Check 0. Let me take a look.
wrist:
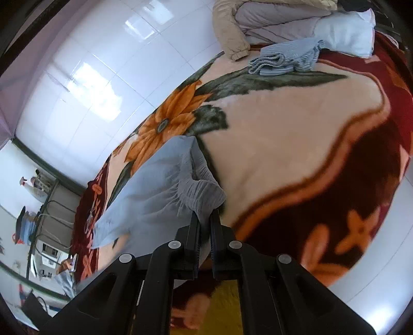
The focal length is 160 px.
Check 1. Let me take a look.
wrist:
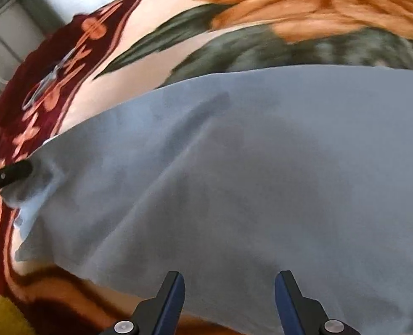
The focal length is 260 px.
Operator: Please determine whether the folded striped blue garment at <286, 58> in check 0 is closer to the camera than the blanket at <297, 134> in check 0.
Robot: no
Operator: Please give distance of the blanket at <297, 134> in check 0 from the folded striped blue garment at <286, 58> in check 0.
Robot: 8.2 inches
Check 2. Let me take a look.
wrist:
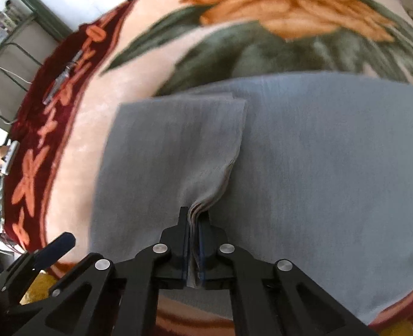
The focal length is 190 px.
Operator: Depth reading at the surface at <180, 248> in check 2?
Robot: 3.2 inches
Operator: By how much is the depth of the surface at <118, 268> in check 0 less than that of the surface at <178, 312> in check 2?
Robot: 2.5 inches
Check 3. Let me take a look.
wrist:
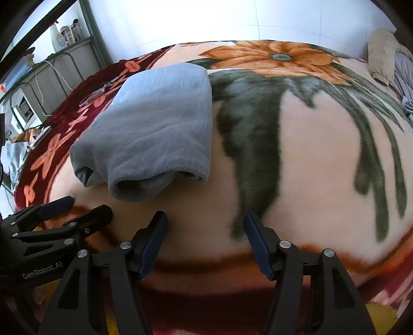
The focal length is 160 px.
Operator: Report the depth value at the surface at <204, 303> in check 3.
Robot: 3.5 inches
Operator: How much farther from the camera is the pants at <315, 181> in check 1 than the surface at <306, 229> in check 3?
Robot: 2.3 inches
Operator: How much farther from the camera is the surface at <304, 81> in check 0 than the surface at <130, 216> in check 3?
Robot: 4.9 inches
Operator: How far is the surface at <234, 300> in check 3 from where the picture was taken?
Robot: 3.4 inches
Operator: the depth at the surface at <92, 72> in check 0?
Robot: 22.4 inches
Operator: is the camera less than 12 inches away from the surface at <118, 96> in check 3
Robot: yes
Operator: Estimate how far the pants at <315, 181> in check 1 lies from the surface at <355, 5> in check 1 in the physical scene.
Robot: 13.9 inches
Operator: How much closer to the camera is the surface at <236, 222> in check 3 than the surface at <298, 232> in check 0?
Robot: 2.8 inches
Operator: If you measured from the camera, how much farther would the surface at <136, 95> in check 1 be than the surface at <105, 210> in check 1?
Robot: 3.7 inches
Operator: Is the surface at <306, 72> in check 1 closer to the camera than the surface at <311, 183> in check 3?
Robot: no
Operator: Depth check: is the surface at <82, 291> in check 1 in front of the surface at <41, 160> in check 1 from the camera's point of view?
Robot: yes
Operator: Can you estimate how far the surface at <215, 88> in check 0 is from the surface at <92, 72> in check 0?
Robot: 28.5 inches
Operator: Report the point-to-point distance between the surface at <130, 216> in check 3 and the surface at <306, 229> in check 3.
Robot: 5.7 inches
